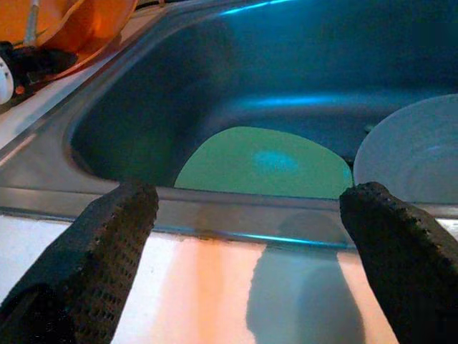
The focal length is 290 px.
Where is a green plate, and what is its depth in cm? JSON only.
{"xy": [244, 159], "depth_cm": 39.4}
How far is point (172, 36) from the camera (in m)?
0.40
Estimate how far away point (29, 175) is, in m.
0.21
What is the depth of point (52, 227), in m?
0.16
